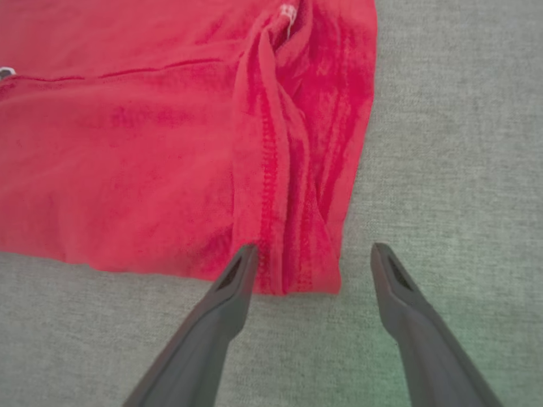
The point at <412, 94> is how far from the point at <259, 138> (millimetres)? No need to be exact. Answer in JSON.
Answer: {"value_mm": 80}
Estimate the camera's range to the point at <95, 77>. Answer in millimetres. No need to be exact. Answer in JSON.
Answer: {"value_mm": 164}
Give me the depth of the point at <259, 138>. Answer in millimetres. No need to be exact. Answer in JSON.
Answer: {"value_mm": 115}
